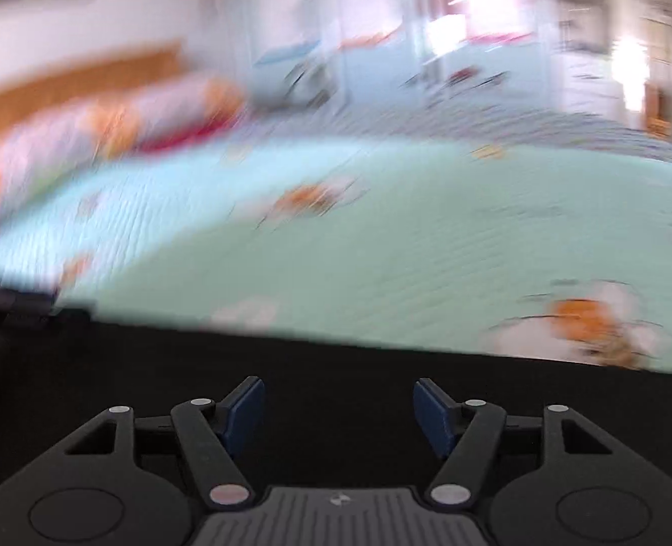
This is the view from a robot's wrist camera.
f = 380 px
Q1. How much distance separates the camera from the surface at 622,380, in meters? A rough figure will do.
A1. ~0.15 m

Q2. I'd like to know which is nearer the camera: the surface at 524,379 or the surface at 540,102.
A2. The surface at 524,379

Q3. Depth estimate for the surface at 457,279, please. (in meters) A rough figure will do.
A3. ~0.27 m

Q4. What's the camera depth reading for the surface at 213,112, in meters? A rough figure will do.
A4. ~1.40 m

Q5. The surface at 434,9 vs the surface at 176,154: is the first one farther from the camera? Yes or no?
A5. Yes

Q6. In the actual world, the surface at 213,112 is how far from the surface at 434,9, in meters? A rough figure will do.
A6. ~1.46 m

